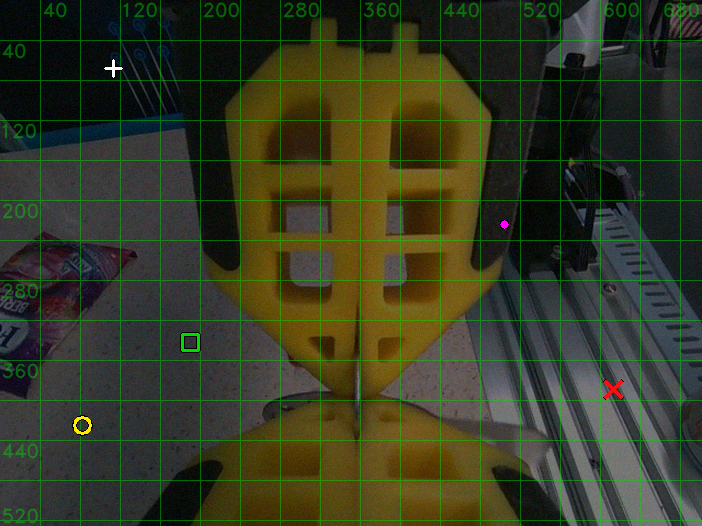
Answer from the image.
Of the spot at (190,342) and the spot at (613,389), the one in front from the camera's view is the spot at (613,389).
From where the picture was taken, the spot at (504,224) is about 7.0 centimeters away.
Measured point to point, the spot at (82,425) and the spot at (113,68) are 55.2 centimeters apart.
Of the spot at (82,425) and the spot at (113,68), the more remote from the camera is the spot at (113,68).
